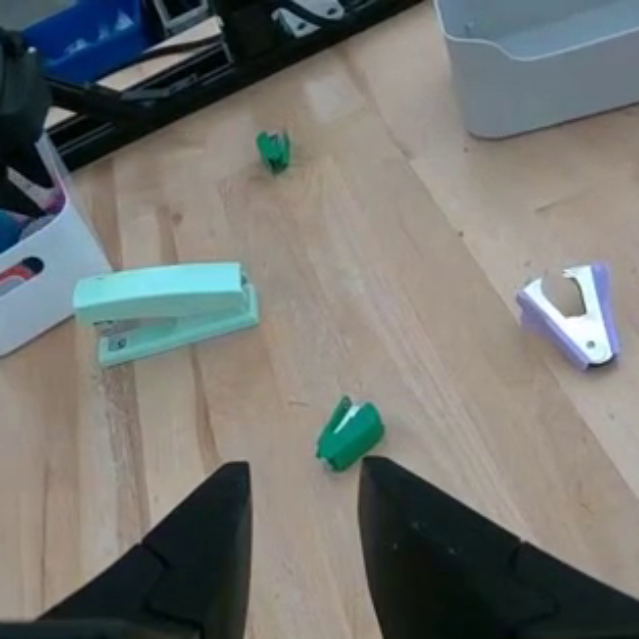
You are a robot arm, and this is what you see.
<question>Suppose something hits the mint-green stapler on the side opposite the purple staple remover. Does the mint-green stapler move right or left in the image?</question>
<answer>right</answer>
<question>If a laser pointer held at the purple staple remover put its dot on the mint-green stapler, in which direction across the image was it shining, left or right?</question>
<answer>left</answer>
